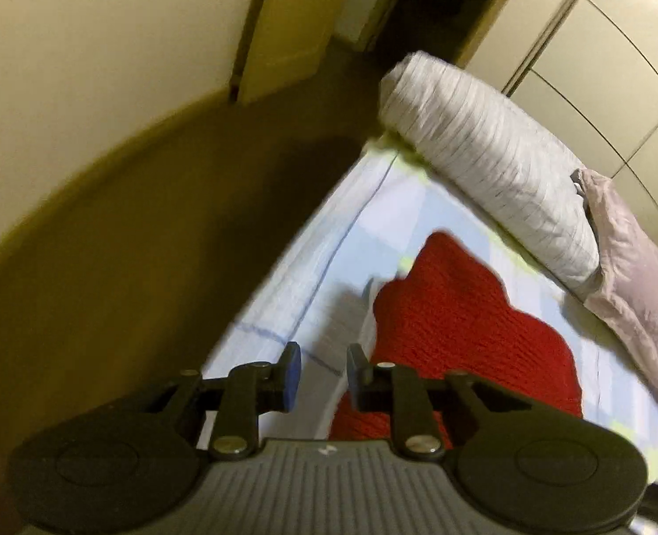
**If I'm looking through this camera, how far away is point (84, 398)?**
The depth is 60 centimetres.

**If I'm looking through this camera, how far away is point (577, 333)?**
The depth is 52 centimetres.

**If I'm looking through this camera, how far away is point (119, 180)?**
The depth is 95 centimetres.

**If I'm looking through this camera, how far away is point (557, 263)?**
The depth is 54 centimetres.

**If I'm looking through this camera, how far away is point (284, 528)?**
The depth is 4 centimetres.

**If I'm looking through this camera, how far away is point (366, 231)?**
The depth is 39 centimetres.

